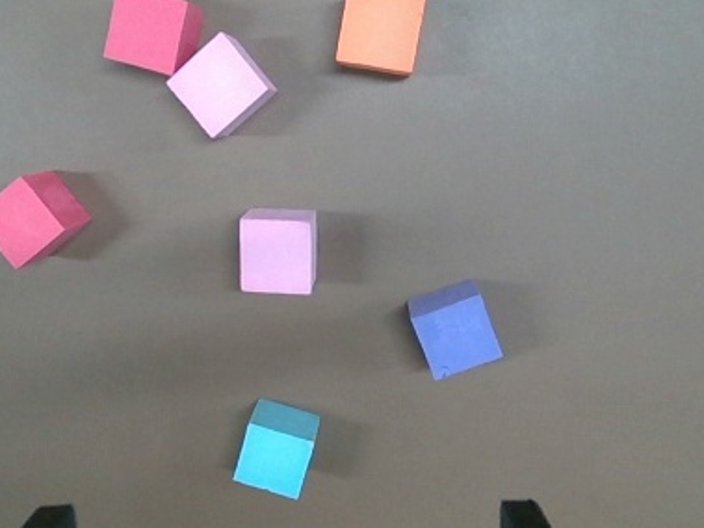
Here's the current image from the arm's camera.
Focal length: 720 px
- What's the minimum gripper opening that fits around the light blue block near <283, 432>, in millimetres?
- 63 millimetres
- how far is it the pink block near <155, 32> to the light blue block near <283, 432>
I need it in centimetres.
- 35.6 centimetres
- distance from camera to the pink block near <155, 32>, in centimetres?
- 57.8 centimetres
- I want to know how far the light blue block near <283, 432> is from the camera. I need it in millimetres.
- 638 millimetres
